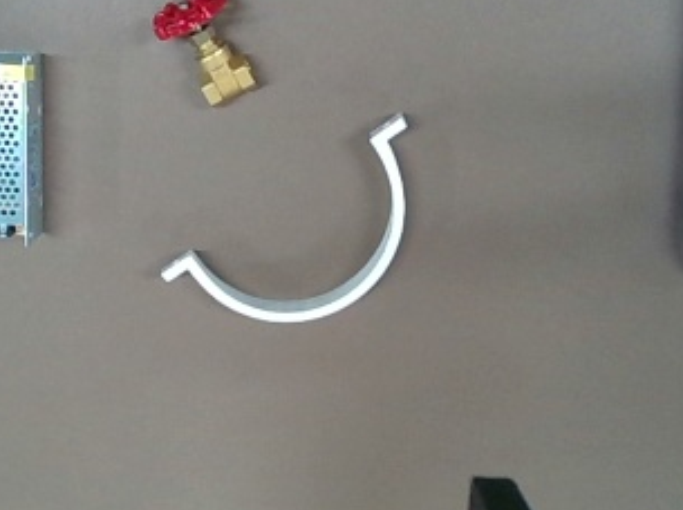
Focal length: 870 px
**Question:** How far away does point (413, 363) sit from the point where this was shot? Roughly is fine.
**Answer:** 26 inches.

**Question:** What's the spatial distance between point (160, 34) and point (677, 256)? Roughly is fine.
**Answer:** 15 inches.

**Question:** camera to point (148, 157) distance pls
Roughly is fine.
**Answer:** 24 inches.

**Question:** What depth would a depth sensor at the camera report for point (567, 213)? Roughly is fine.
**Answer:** 24 inches.

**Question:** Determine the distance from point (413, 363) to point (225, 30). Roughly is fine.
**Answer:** 11 inches.

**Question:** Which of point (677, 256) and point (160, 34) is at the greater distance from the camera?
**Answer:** Point (677, 256).

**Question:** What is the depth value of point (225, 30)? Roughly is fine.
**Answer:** 23 inches.

